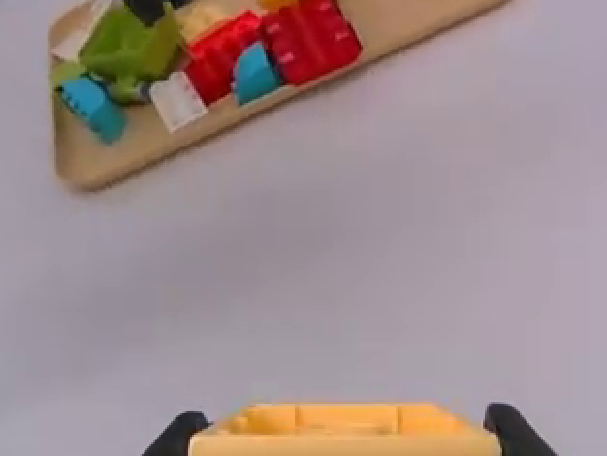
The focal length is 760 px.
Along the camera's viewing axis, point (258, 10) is 64.0 cm out.
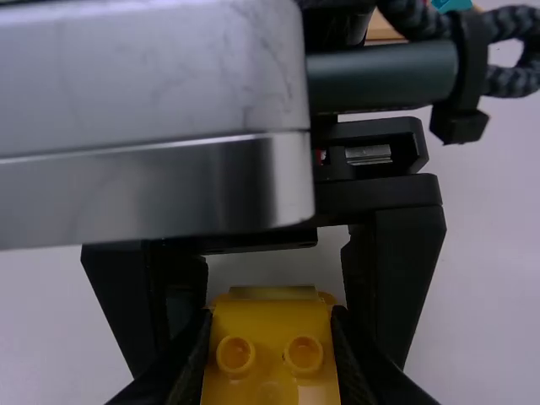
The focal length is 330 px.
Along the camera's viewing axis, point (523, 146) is 21.1 cm out.
